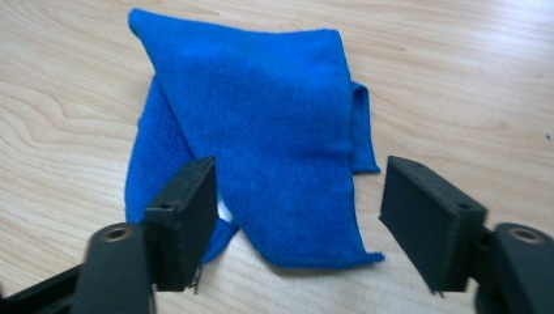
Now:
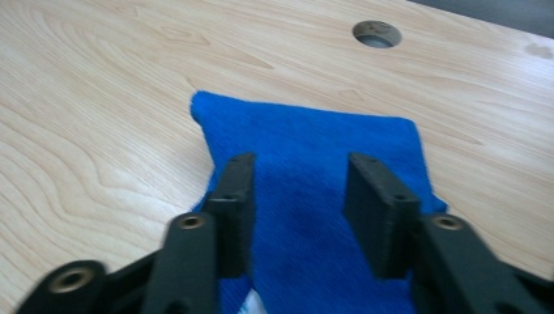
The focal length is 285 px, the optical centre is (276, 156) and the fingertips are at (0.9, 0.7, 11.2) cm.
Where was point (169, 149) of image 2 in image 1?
[126, 85]
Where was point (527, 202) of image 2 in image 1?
[444, 87]
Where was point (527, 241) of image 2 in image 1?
[440, 114]
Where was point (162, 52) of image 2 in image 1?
[117, 14]
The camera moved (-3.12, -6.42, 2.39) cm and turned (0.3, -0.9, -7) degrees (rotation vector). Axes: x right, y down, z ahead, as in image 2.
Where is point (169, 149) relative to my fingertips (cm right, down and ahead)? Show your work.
Same point in image 1: (126, 85)
Lens distortion: small
Corrected for the turn = (126, 85) rotated by (-0.3, 0.9, 7) degrees = (141, 70)
Shift in y = 70 - 149 = -79 px
Pixels from centre = 70 - 156 = -86 px
Depth = (focal length * move down - pixels from centre * move ahead) / shift = (285 * (-6.42) - (-86) * 2.39) / (-79) = (-1829.7 - (-205.54)) / (-79) = -1624.16 / (-79) = 20.6 cm
Right of the camera = (x - centre x) * depth / focal length = (169 - 276) * 20.6 / 285 = -7.7 cm
Down from the camera = (y - centre y) * depth / focal length = (149 - 156) * 20.6 / 285 = -0.5 cm
From the fingertips = (right, down, depth) - fingertips = (-7.7, -0.5, 20.6) - (0.9, 0.7, 11.2) = (-8.6, -1.2, 9.4) cm
Would the fingertips close on that exact spot? no
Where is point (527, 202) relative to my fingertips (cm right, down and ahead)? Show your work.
Same point in image 1: (444, 87)
Lens distortion: small
Corrected for the turn = (444, 87) rotated by (-0.3, 0.9, 7) degrees = (457, 109)
Shift in y = 109 - 202 = -93 px
Pixels from centre = 109 - 156 = -47 px
Depth = (focal length * move down - pixels from centre * move ahead) / shift = (285 * (-6.42) - (-47) * 2.39) / (-93) = (-1829.7 - (-112.33)) / (-93) = -1717.37 / (-93) = 18.5 cm
Right of the camera ~ 16.5 cm
Down from the camera ~ 3.0 cm
From the fingertips = (right, down, depth) - fingertips = (16.5, 3.0, 18.5) - (0.9, 0.7, 11.2) = (15.6, 2.3, 7.3) cm
Would the fingertips close on that exact spot? no
